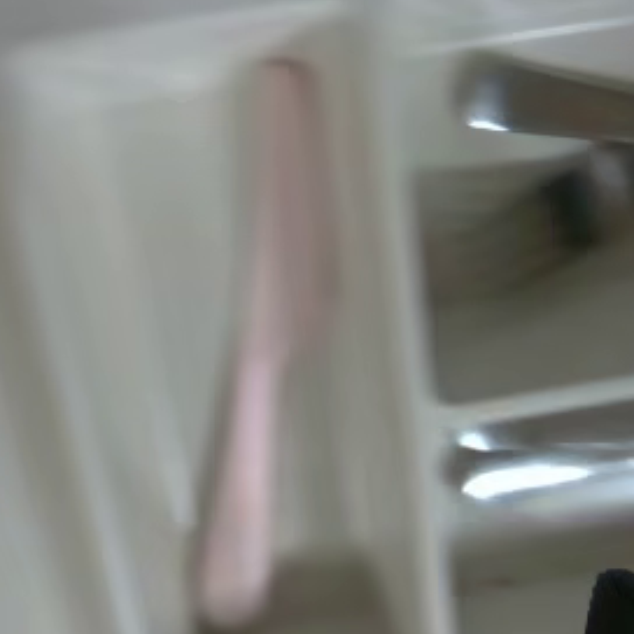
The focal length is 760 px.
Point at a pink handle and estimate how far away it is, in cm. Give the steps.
Pixel: (234, 579)
Opposite edges: (215, 487), (273, 493)
Apparent size = sqrt((273 - 215)^2 + (493 - 487)^2) = 58 px
Real size: about 1.8 cm
Distance from the camera = focal length * real size / apparent size = 760 * 1.8 / 58 = 23.6 cm
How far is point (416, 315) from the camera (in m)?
0.18
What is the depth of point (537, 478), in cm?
24.5
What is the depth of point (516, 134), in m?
0.21
